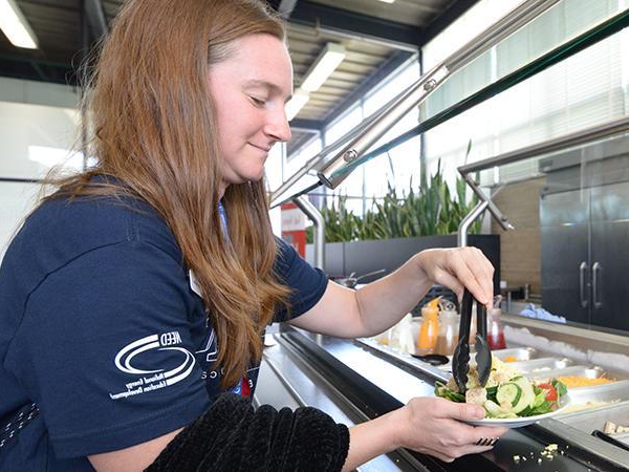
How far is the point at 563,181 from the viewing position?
3935mm

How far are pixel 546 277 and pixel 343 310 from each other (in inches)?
132

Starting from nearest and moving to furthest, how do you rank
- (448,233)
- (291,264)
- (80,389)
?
1. (80,389)
2. (291,264)
3. (448,233)

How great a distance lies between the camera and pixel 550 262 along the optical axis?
3983 millimetres

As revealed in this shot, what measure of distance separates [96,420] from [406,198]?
8.36ft

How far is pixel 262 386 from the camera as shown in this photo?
1.46m

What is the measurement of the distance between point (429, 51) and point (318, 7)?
1665mm

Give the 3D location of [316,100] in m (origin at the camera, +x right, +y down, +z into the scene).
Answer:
(0.03, -2.44, 8.20)

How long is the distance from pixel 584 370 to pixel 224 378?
101 cm

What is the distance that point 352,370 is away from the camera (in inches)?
50.0

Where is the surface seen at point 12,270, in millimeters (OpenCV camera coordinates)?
(-435, 49, 658)

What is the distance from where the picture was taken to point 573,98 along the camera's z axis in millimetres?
4301

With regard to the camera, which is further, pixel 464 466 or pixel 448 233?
pixel 448 233

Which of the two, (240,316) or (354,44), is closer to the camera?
(240,316)

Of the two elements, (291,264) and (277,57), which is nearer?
(277,57)

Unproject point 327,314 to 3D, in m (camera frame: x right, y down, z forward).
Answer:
(0.04, 0.23, 1.32)

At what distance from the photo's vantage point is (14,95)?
4.46 m

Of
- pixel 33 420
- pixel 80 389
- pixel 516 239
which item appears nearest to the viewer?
pixel 80 389

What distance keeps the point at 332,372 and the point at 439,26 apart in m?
5.66

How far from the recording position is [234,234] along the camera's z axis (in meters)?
1.06

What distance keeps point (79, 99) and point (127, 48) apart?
304 mm

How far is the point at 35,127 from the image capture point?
4489mm

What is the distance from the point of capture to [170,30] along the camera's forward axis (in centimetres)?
79
